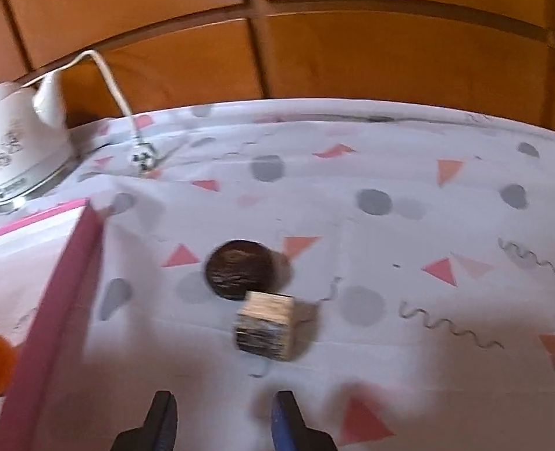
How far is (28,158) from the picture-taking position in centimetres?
38.2

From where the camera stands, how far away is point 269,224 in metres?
0.28

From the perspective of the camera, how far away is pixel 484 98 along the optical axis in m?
0.39

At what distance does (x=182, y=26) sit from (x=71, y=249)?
0.35 m

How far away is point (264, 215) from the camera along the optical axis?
28.8 centimetres

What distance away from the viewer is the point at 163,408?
0.09 m

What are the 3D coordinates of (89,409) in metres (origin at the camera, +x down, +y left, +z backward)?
(0.094, 0.098, -0.151)

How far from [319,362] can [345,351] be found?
0.054ft

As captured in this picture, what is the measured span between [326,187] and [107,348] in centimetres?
21.8

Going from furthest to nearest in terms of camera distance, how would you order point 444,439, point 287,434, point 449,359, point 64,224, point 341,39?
1. point 341,39
2. point 64,224
3. point 449,359
4. point 444,439
5. point 287,434

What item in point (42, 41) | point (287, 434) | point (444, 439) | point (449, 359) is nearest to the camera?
point (287, 434)

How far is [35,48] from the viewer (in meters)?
0.44

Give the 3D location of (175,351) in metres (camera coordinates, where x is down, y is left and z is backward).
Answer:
(0.069, 0.056, -0.185)

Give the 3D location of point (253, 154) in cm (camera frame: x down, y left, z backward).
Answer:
(-7.5, 2.3, -37.4)

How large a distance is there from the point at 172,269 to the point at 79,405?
116 millimetres

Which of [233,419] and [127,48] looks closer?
[233,419]

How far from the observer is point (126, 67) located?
0.46 metres

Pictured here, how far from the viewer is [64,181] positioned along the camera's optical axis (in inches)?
16.52

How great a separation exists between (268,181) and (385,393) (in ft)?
0.70

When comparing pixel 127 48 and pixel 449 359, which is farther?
pixel 127 48

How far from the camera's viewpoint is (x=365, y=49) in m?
0.40

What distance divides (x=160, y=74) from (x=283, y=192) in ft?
0.96

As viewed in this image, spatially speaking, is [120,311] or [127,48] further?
[127,48]
